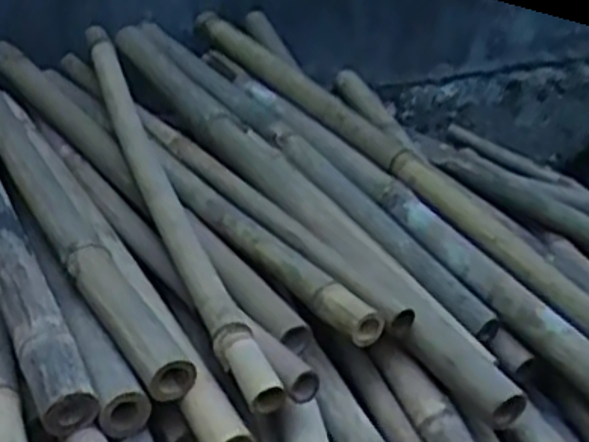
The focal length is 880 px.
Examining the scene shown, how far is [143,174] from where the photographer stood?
30.91 inches

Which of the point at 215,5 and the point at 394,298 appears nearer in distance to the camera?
the point at 394,298

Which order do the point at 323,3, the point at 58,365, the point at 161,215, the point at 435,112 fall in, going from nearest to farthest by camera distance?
the point at 58,365 < the point at 161,215 < the point at 323,3 < the point at 435,112

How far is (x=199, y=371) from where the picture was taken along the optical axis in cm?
61.7

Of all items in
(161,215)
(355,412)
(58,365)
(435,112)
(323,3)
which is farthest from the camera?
(435,112)

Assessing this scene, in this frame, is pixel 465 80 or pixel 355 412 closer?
pixel 355 412

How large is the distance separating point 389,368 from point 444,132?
501 millimetres

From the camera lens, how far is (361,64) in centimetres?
100.6

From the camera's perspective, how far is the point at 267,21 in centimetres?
105.0

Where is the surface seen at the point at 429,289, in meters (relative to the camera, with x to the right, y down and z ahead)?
(0.113, 0.058, 0.733)

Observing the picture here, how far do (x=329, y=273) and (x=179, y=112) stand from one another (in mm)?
283

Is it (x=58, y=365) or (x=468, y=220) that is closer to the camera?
(x=58, y=365)

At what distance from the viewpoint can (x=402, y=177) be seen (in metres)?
0.810

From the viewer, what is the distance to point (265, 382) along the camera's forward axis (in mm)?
572

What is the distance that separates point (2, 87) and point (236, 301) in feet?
1.486

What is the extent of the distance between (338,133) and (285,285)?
0.752ft

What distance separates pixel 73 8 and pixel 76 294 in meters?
0.500

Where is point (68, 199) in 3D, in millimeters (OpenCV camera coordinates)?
(-200, -20, 780)

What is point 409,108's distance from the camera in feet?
3.674

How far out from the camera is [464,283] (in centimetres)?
73.6

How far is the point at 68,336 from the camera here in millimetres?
616

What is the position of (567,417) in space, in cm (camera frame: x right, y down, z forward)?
(22.2, 16.0, 71.1)

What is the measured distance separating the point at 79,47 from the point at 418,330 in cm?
58.0
